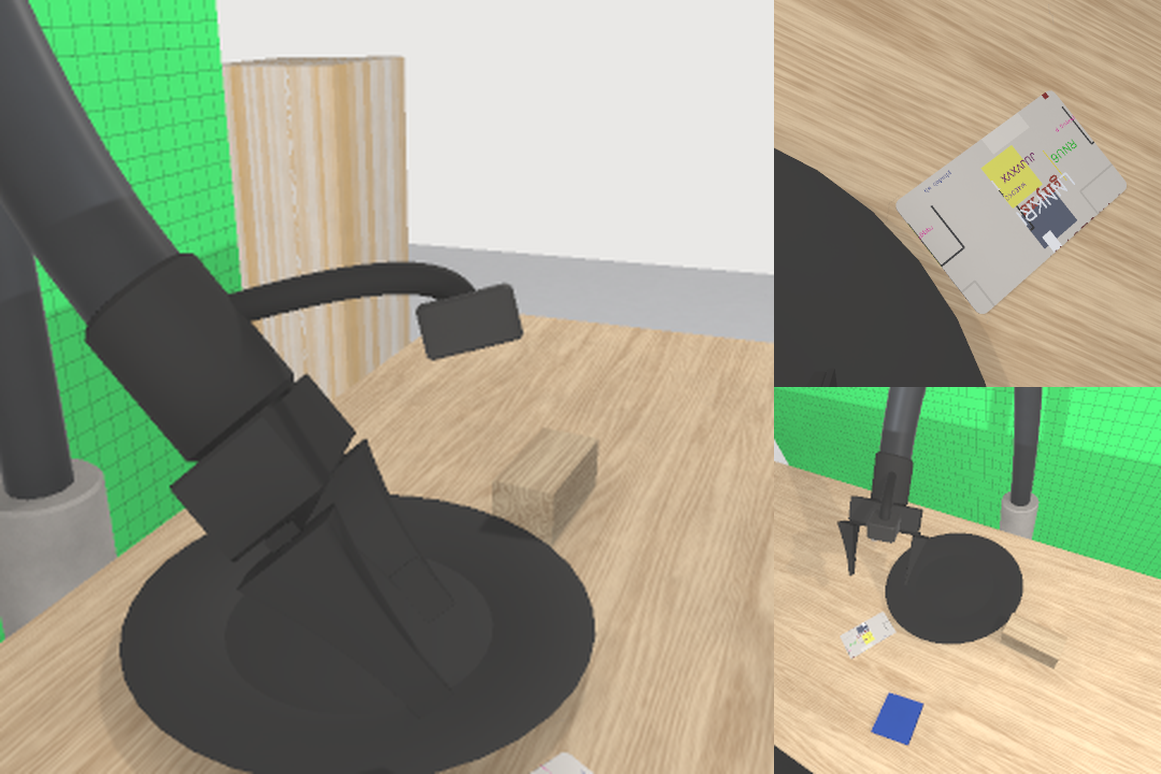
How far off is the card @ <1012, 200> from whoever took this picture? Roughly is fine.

8 inches

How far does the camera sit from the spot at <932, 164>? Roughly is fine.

8 inches

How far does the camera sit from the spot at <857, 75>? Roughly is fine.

8 inches

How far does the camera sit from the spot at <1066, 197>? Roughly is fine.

9 inches

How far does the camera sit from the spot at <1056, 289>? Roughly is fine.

8 inches

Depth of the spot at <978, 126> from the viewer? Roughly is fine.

9 inches

